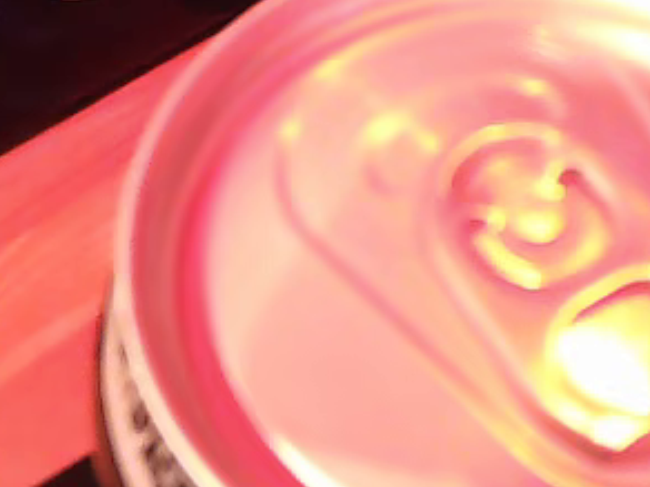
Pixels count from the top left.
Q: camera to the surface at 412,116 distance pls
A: 8.8 centimeters
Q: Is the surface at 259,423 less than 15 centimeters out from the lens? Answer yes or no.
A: Yes
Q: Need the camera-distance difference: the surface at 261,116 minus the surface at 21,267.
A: -27.1 centimeters
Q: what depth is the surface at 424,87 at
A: 9.0 centimeters
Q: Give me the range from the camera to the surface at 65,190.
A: 37.8 centimeters
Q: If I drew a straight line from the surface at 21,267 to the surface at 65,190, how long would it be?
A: 3.4 centimeters
